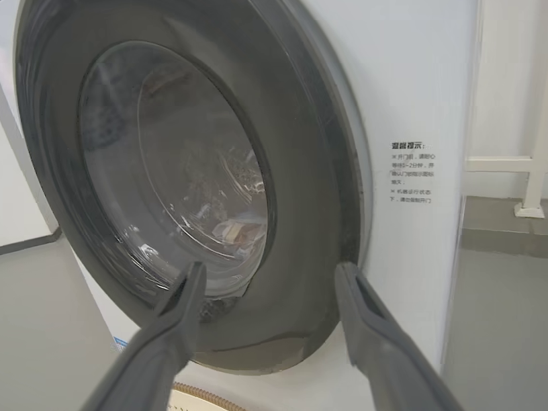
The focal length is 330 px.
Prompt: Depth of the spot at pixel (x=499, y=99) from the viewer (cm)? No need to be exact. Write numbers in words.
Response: Eighty-seven centimetres.

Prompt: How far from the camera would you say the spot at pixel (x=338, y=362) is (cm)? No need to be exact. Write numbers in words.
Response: Thirty-five centimetres.

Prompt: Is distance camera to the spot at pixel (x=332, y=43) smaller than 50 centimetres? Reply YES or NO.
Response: YES.

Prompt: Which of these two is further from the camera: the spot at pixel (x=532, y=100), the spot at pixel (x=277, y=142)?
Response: The spot at pixel (x=532, y=100).

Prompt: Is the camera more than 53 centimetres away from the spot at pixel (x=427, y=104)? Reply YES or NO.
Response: NO.

